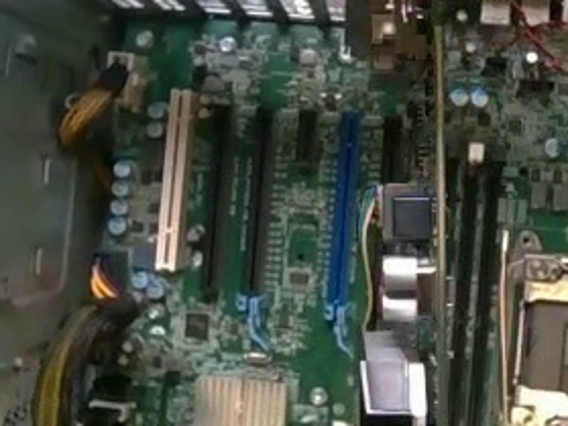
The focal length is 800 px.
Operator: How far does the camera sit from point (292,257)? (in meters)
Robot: Point (292,257) sits about 0.389 m away.
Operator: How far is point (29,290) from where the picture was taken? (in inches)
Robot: The depth is 13.5 in.
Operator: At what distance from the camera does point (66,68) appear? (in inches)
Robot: Roughly 13.9 in.
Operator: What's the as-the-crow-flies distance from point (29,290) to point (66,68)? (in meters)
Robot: Roughly 0.096 m in a straight line.
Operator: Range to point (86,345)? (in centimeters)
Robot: About 32.0 cm.
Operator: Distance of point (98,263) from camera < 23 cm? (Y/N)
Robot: N
